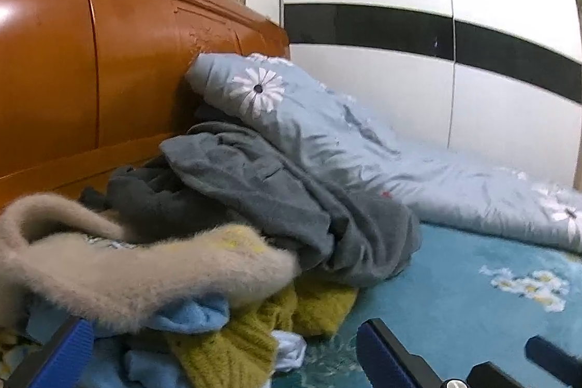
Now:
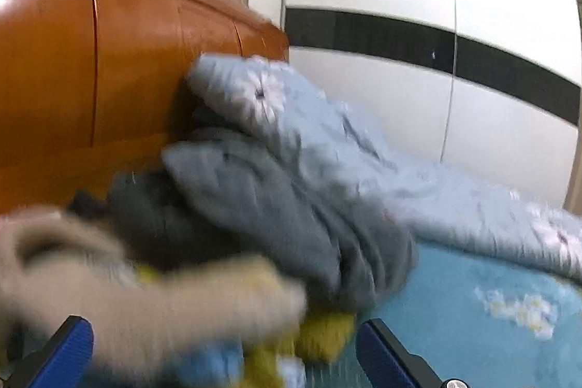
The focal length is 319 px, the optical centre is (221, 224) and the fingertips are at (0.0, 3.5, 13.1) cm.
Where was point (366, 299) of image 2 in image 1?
[365, 273]
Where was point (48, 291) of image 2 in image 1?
[50, 264]
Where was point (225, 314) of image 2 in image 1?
[210, 272]
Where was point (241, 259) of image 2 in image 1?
[227, 225]
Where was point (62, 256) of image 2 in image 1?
[64, 235]
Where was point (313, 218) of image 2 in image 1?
[304, 193]
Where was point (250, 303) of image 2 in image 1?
[235, 262]
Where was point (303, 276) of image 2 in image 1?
[293, 244]
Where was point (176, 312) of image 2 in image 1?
[165, 271]
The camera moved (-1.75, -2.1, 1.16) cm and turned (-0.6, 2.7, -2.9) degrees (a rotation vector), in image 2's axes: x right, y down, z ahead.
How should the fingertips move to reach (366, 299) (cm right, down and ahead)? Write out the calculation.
In image 1: (365, 273)
Lens distortion: too large to triangulate
Depth by eye: about 27.6 cm
Right of the camera: about 13.8 cm
Down from the camera: about 7.1 cm
From the fingertips = (right, down, depth) - fingertips = (13.8, 7.1, 27.6) - (0.0, 3.5, 13.1) = (13.8, 3.6, 14.5) cm
Would the fingertips close on that exact spot? no
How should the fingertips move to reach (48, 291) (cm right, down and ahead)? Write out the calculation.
In image 1: (50, 264)
Lens distortion: too large to triangulate
Depth by eye: about 15.0 cm
Right of the camera: about -9.2 cm
Down from the camera: about 3.6 cm
From the fingertips = (right, down, depth) - fingertips = (-9.2, 3.6, 15.0) - (0.0, 3.5, 13.1) = (-9.2, 0.1, 1.9) cm
Would the fingertips close on that exact spot? no
